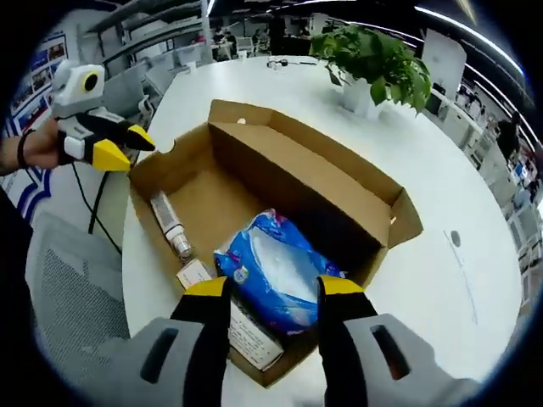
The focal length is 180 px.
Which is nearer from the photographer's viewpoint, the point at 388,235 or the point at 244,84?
the point at 388,235

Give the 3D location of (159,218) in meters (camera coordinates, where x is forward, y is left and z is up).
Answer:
(0.215, 0.157, -0.025)

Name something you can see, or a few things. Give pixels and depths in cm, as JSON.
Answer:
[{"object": "blue soft pack", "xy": [273, 270], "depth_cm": 15.6}, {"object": "shoe box", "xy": [335, 183], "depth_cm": 21.3}, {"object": "white tube", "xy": [170, 225], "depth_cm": 20.9}]

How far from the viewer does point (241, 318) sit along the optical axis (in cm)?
12.2

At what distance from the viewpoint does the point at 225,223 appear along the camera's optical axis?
9.68 inches

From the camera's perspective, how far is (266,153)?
0.208 metres

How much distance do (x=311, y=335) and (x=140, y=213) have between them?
0.219m

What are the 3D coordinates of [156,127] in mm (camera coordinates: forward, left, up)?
(434, 356, 225)

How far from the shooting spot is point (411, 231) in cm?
12.3

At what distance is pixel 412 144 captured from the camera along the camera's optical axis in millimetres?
392

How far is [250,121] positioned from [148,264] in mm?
307

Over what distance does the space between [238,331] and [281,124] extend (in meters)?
0.349

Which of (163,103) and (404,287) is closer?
(404,287)

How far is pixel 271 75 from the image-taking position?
691 mm

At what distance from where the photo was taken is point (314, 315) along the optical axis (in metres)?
0.132

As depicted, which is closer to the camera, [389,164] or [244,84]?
[389,164]

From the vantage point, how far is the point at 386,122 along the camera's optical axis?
455 mm

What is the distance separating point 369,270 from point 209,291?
12.2 cm
